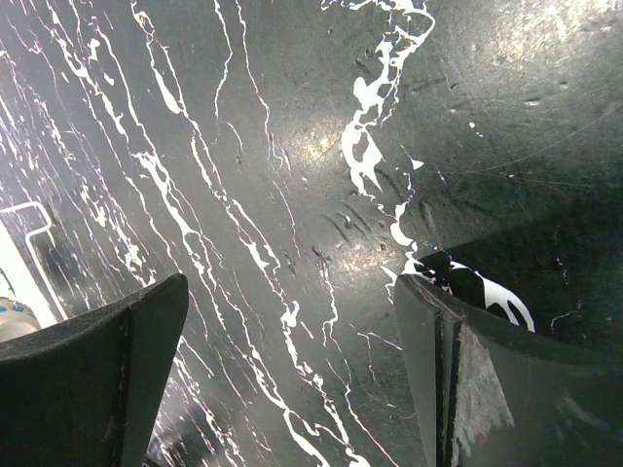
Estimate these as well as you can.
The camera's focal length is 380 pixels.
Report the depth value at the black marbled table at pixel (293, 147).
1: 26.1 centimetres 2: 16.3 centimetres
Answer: 2
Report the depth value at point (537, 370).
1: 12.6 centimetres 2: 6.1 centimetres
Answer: 2
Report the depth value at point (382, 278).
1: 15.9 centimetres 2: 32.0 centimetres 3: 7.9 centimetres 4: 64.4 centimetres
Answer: 1
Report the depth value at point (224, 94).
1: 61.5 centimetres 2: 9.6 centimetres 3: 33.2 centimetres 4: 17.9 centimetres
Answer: 4
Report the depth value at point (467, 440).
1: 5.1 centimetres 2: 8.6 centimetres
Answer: 2
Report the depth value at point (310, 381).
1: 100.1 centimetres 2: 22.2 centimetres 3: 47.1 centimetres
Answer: 2
